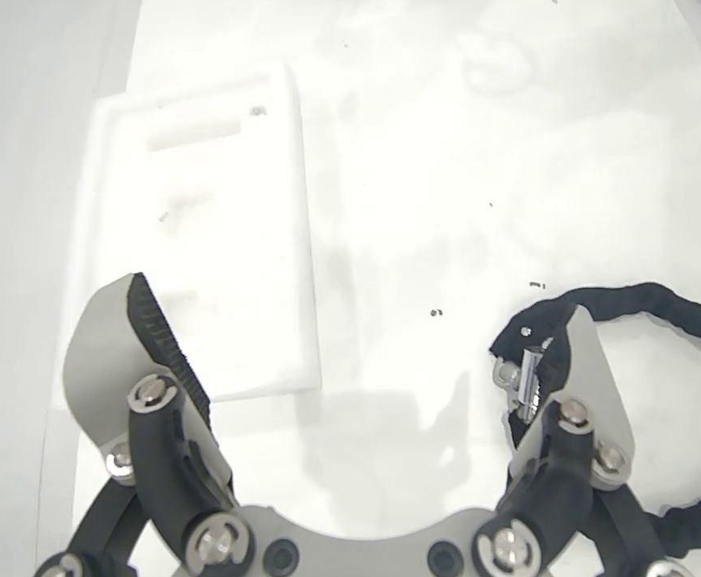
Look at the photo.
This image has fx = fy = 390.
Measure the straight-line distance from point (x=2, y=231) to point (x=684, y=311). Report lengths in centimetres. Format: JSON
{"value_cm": 167.3}
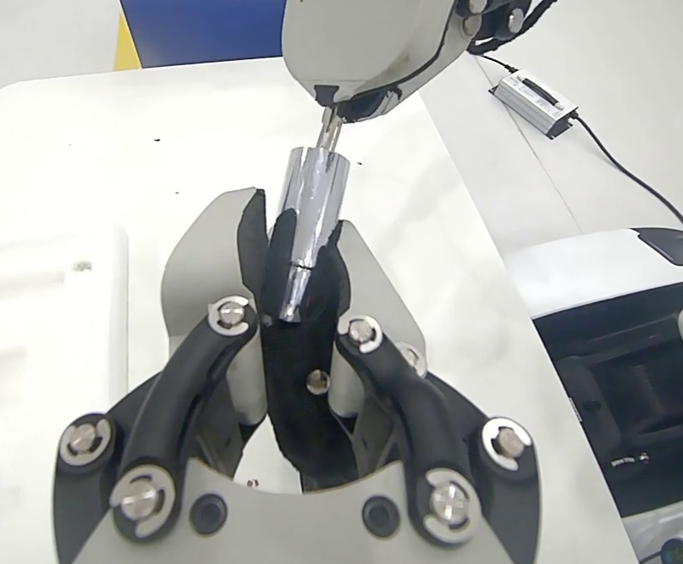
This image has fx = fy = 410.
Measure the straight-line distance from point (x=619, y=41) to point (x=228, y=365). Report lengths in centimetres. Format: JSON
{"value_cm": 239.1}
